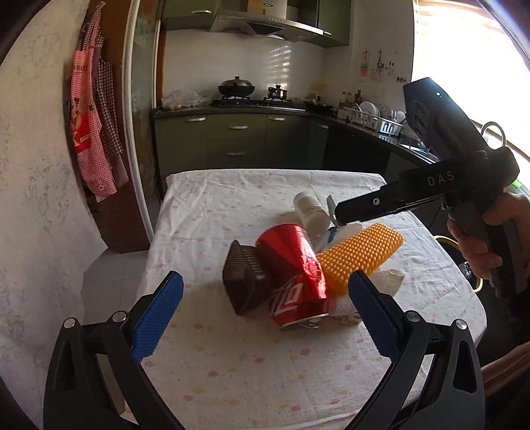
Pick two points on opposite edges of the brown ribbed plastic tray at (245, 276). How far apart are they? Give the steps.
Actual size ≈ 7.4 cm
Edges: (229, 248), (257, 307)
Size in the image = sqrt((257 - 229)^2 + (307 - 248)^2) = 65 px
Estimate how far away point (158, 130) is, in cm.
123.5
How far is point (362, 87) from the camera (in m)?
1.479
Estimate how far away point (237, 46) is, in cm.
141.4
